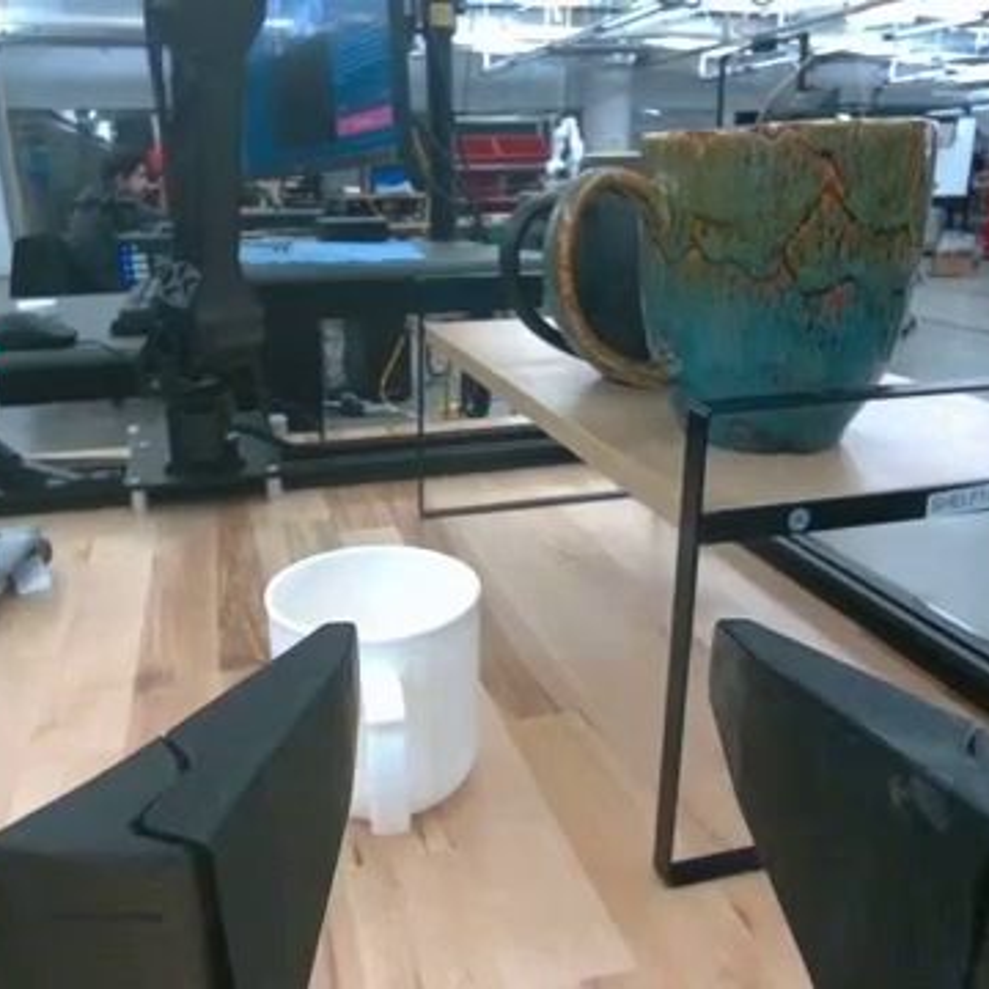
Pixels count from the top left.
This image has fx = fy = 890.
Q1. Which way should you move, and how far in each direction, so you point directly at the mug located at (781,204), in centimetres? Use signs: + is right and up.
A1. (+9.6, +4.4)

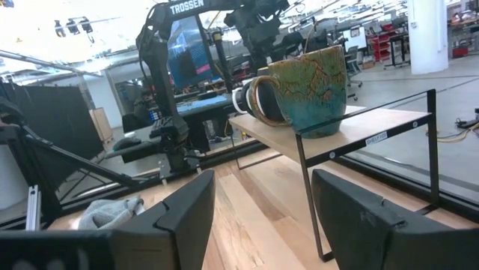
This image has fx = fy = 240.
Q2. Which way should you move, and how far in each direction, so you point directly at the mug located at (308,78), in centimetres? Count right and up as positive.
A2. (+7.4, +1.7)

